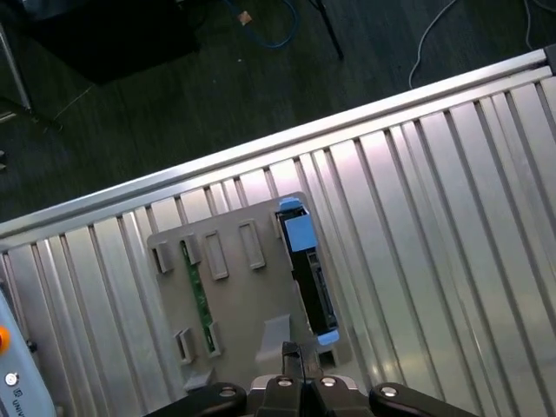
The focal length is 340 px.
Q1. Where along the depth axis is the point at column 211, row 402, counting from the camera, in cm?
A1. Around 10.2 centimeters.

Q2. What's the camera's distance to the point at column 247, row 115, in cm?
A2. It's roughly 129.5 centimeters from the lens.

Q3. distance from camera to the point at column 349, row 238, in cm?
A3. About 42.8 centimeters.

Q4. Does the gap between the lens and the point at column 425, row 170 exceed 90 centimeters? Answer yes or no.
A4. no

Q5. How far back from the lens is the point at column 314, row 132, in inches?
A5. Roughly 17.2 inches.

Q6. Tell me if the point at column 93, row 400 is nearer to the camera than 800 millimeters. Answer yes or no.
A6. yes

